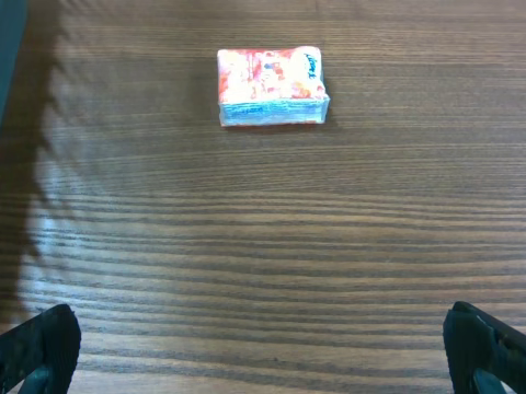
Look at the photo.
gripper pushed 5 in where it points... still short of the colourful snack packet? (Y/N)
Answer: Y
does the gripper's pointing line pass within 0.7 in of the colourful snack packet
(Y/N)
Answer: N
